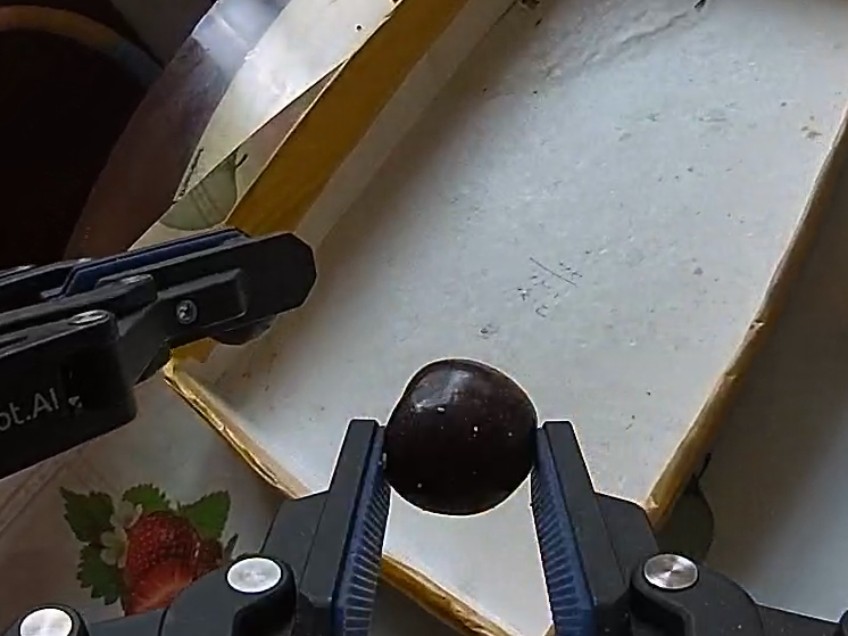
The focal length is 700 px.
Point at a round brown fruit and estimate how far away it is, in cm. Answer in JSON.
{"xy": [465, 424], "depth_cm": 11.4}
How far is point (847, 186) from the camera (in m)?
0.222
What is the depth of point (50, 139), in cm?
112.7
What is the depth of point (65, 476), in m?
0.261
